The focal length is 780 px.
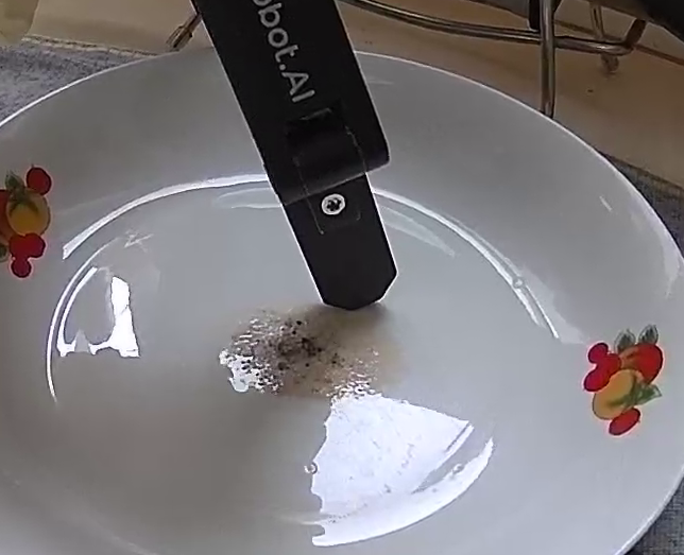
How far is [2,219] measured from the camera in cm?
16.3

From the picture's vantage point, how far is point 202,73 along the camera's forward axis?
0.192 metres

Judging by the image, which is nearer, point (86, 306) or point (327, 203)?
point (327, 203)

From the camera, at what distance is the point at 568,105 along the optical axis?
0.285 m

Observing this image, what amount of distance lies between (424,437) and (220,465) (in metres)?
0.040

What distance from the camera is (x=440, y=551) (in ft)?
0.427

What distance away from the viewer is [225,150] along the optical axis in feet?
0.640

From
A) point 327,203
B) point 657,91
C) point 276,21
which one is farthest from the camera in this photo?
point 657,91

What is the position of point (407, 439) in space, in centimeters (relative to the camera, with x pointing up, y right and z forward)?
(-3.2, 1.3, 15.3)

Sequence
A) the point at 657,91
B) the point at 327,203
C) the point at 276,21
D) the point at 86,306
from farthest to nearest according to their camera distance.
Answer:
1. the point at 657,91
2. the point at 86,306
3. the point at 327,203
4. the point at 276,21

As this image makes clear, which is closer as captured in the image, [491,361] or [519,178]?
[491,361]

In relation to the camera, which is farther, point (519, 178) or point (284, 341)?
point (519, 178)

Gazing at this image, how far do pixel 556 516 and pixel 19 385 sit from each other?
0.104 meters

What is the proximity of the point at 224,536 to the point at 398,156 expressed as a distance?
0.109 meters

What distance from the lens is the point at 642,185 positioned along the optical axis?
0.807ft

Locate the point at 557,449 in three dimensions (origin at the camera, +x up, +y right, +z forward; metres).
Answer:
(-0.033, 0.042, 0.147)

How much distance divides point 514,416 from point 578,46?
13.5cm

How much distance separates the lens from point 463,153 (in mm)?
196

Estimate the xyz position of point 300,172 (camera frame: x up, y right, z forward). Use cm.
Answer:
(1.7, -0.7, 13.1)

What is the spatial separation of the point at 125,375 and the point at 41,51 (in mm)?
179

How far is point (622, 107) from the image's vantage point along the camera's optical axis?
0.291m

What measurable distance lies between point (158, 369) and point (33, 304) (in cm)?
3.1

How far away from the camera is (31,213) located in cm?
16.8
